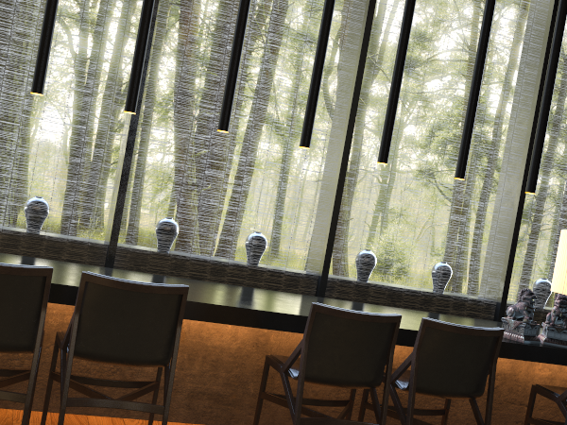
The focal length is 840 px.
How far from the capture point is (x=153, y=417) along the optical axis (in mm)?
4116

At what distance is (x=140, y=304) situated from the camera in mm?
3605

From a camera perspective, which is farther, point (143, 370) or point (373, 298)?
point (373, 298)

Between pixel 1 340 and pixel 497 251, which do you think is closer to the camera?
pixel 1 340

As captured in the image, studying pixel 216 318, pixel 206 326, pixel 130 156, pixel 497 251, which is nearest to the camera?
pixel 216 318

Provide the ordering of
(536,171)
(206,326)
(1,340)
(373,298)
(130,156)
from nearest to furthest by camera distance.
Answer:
1. (1,340)
2. (206,326)
3. (536,171)
4. (130,156)
5. (373,298)

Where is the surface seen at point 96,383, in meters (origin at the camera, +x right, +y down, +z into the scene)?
(-0.88, 0.81, 3.96)

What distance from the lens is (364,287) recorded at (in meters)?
6.13

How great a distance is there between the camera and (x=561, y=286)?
8.73 ft

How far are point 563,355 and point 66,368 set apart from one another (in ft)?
9.29

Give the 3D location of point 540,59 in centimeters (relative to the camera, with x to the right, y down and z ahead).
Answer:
(199, -119, 645)

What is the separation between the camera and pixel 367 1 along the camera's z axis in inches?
236

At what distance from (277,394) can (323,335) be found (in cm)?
55

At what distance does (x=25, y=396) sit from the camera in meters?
3.47

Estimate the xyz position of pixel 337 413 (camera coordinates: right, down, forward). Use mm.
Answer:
(310, 1146, 4752)

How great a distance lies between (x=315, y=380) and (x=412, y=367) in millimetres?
488

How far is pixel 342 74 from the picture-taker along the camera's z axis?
19.6ft

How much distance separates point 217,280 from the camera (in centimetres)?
580

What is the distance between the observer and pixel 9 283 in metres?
3.44

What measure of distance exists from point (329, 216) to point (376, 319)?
2.17 m

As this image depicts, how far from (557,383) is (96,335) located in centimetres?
301

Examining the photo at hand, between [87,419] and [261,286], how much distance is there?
75.1 inches

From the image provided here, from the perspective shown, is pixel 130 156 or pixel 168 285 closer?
pixel 168 285
